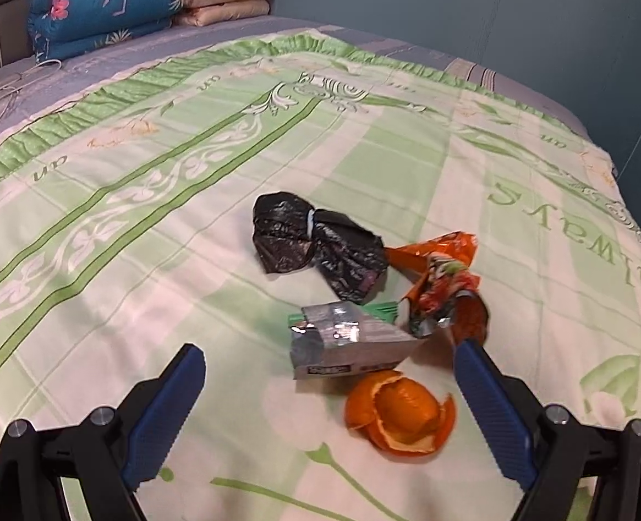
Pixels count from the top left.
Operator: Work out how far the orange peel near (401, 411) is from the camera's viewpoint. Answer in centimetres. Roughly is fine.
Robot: approx. 17 cm
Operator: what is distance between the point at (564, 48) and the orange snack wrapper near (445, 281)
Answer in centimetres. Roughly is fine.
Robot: approx. 159 cm
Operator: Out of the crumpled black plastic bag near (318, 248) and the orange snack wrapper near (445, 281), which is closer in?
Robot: the orange snack wrapper
